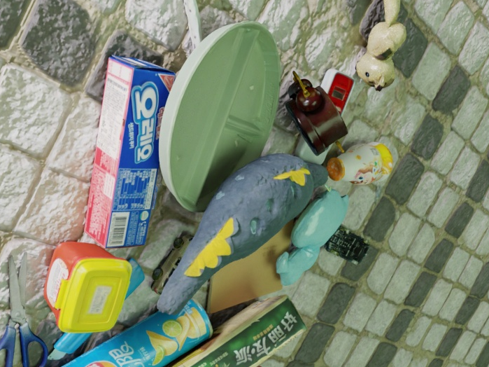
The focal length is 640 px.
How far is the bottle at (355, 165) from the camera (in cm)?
97.8
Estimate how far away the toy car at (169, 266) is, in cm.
85.0
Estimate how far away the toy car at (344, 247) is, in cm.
106.8
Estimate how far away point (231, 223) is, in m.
0.763
